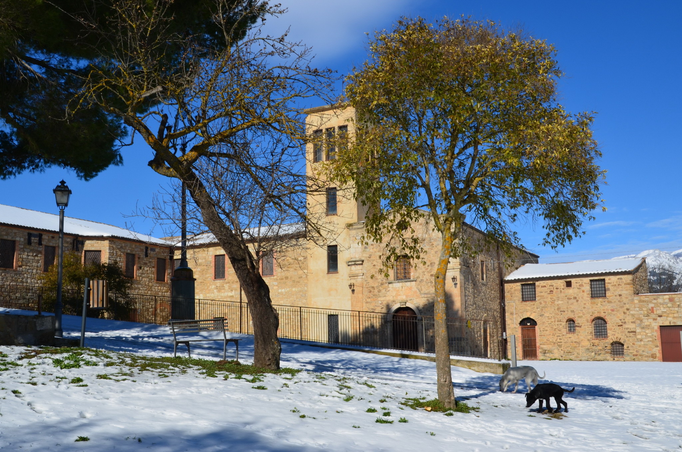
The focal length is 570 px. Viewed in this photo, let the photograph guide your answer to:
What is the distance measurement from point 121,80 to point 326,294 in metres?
20.0

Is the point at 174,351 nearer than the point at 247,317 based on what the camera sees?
Yes

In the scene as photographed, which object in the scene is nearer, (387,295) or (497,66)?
(497,66)

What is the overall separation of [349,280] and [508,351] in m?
11.0

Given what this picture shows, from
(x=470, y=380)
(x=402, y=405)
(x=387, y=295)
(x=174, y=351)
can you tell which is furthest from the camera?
(x=387, y=295)

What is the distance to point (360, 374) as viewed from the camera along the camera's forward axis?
49.3 ft

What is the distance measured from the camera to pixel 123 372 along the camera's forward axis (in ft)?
31.3

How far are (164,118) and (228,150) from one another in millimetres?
1679

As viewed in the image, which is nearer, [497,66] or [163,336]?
[497,66]

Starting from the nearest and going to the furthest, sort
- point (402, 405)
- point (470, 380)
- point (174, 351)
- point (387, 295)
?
point (402, 405) < point (174, 351) < point (470, 380) < point (387, 295)

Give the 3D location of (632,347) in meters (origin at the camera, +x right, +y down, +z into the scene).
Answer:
(16.03, 6.67, 31.30)

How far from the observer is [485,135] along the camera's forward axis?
11469 mm

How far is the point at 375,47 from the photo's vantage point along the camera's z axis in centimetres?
1205

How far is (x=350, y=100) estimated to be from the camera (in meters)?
12.1

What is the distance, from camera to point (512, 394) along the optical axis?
1348 centimetres

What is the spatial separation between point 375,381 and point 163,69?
821cm

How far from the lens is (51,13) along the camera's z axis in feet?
38.2

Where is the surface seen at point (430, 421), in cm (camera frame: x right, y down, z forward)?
(141, 310, 905)

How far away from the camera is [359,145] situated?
37.8ft

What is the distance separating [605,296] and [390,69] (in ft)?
85.5

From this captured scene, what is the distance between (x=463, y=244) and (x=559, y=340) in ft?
80.3

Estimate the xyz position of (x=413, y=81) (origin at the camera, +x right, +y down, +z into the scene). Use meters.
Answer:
(1.44, -2.87, 11.30)

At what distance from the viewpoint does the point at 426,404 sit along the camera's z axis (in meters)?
10.4
